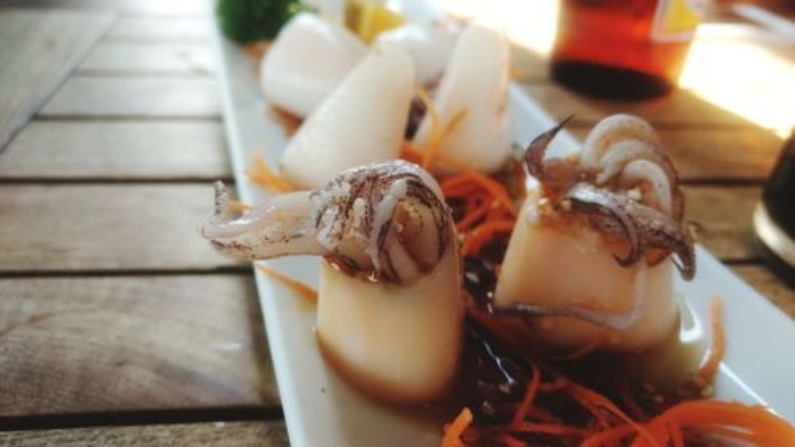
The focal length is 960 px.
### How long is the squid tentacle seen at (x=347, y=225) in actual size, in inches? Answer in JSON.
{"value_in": 2.6}

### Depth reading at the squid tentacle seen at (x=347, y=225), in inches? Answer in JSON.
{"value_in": 10.2}

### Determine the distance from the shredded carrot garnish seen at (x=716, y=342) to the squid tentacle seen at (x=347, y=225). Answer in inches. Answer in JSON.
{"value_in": 5.2}

